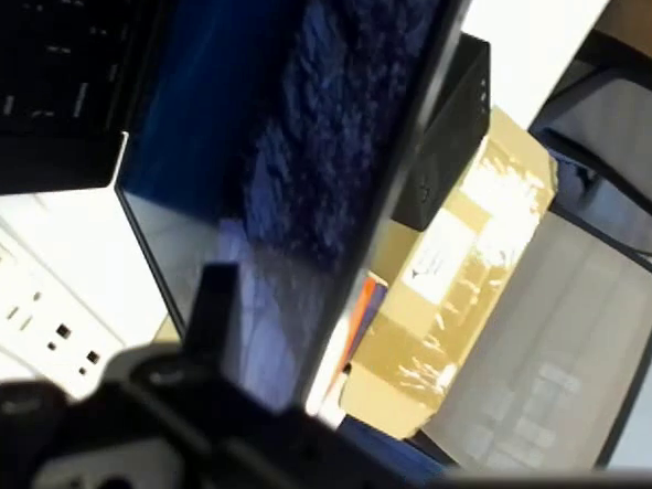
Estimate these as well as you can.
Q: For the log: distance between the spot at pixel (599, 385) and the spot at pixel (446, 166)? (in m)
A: Roughly 0.597 m
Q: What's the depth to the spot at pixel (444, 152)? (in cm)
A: Roughly 57.8 cm
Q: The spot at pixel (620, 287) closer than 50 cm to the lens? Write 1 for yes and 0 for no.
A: 0
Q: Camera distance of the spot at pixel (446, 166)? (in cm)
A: Roughly 59.3 cm
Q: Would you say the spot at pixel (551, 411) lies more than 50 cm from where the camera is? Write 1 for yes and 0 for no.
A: 1
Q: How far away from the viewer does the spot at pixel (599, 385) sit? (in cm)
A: Roughly 107.1 cm
